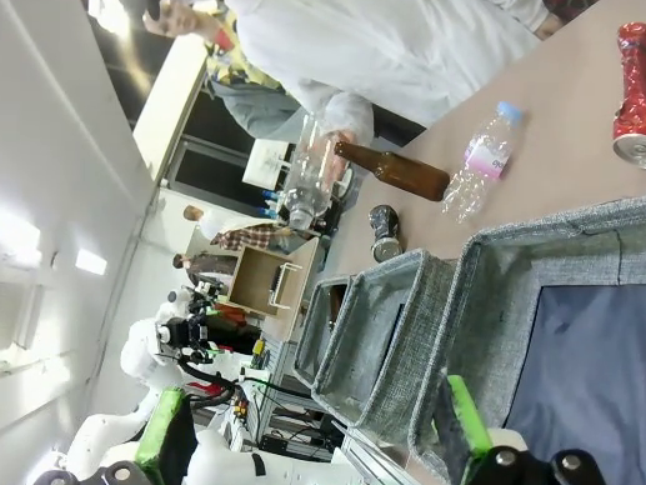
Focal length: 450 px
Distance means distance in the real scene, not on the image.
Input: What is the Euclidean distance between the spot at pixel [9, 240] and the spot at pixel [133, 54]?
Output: 2.35 m
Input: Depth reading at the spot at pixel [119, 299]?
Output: 4.89 m
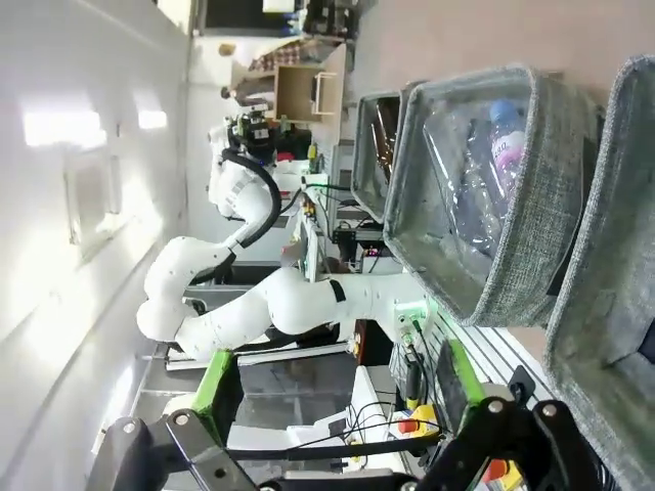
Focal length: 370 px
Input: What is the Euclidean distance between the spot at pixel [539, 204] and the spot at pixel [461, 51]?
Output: 0.36 m
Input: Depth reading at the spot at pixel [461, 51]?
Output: 0.48 m
